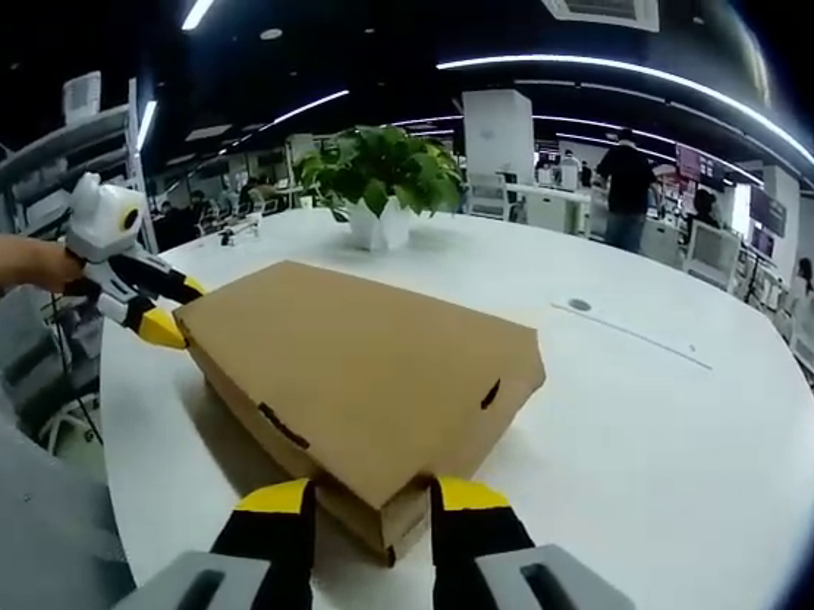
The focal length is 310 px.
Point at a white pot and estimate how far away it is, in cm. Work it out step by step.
Pixel: (395, 228)
Endpoints: (351, 228), (411, 221)
Span in pixels = √((411 − 351)² + (228 − 221)²) = 60 px
Actual span ≈ 14.1 cm
Distance = focal length × actual span / span in pixels = 310 × 14.1 / 60 = 72.8 cm
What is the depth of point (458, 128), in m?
4.657
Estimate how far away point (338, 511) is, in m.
0.124
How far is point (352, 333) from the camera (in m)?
0.186
